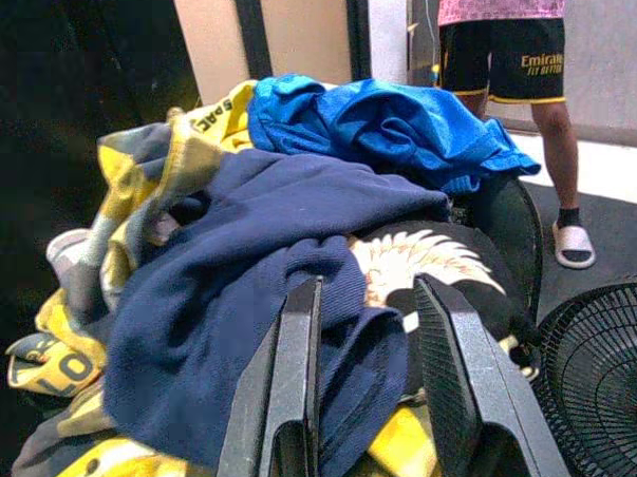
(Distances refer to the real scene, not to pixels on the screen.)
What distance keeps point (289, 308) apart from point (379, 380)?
112mm

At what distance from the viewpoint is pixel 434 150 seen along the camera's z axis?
410mm

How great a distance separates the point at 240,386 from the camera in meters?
0.075

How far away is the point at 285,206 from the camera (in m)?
0.229

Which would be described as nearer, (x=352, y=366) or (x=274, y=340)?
(x=274, y=340)

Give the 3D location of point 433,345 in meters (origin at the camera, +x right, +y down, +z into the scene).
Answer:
(0.025, 0.024, 0.094)

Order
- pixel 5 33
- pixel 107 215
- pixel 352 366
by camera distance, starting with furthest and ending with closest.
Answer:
pixel 5 33 > pixel 107 215 > pixel 352 366

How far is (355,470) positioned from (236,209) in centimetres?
13.9

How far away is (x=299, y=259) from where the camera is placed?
0.204m

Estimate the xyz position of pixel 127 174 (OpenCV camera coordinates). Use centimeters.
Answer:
(-9.9, -3.3, 22.1)

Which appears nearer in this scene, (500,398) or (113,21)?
(500,398)

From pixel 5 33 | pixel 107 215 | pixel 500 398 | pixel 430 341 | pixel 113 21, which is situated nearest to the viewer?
pixel 500 398

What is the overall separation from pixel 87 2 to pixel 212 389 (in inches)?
16.95

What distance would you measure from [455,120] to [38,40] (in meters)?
0.400

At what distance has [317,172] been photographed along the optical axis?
28.1cm

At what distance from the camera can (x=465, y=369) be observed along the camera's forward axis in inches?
2.98

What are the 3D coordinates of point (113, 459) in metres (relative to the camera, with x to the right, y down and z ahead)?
(-0.130, 0.140, 0.272)

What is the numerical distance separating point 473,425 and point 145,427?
14.0 centimetres

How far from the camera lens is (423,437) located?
0.635 ft

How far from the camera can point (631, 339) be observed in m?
0.484

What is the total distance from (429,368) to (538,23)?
1276mm

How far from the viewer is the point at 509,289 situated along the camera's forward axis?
28.1 cm

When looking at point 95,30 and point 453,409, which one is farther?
point 95,30
